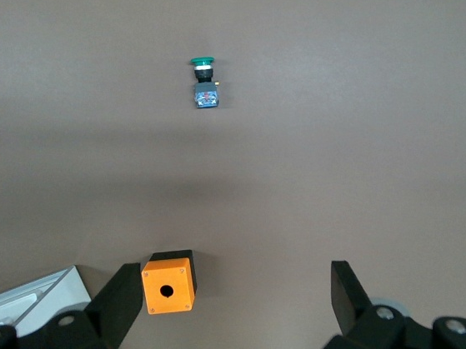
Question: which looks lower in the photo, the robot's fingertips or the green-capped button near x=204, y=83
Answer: In the photo, the robot's fingertips appear lower than the green-capped button near x=204, y=83.

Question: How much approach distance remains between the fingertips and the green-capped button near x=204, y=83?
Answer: 359 millimetres.

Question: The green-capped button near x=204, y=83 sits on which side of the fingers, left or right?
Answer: Pretty sure it's left.

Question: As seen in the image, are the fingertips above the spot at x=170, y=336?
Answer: Yes.

